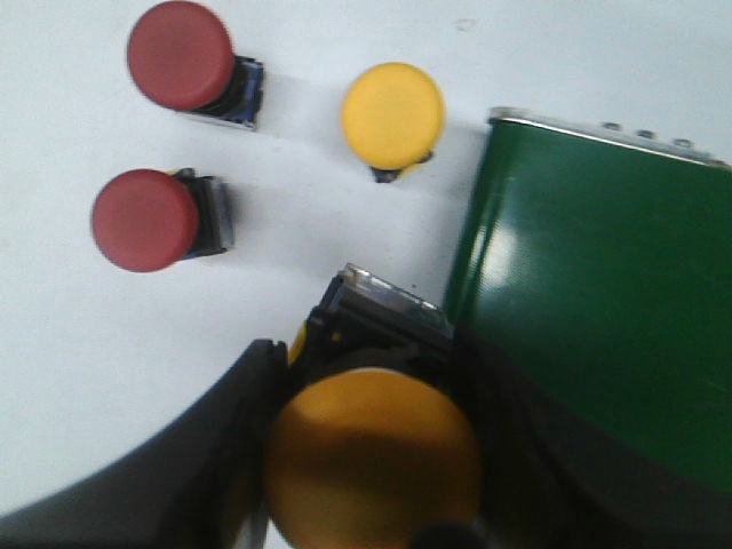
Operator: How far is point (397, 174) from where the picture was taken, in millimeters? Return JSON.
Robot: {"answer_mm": 242}
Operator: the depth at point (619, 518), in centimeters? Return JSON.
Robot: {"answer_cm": 6.1}
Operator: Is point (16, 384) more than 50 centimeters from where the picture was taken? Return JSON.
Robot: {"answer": false}
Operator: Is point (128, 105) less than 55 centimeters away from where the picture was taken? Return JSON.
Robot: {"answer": true}
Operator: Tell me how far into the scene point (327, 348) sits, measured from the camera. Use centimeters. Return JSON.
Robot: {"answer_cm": 12.6}
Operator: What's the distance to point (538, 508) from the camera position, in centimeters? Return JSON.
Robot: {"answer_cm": 7.9}
